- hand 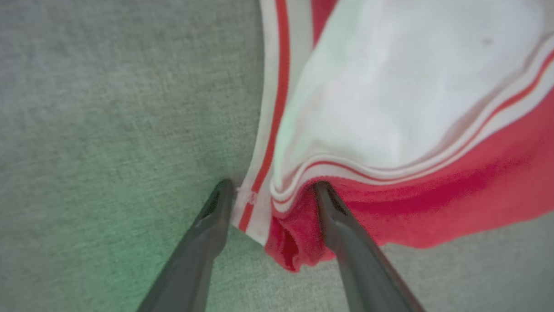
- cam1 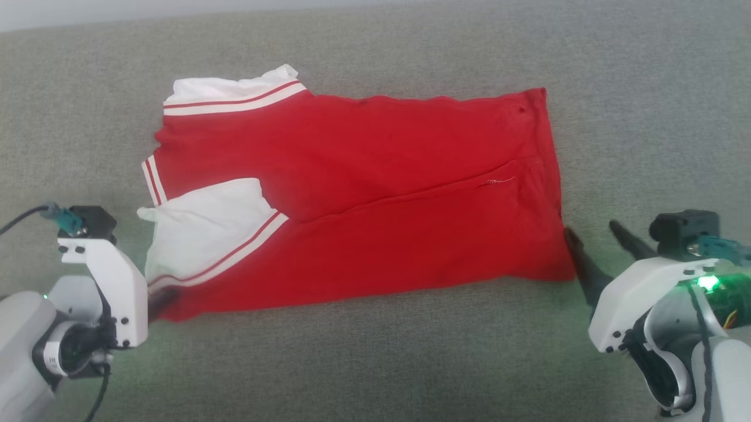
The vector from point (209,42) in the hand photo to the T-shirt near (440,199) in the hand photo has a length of 5 in.
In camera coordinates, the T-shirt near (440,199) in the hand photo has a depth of 4 in.
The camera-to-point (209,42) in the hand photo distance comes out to 3 in.
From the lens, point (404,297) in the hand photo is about 2 in away.
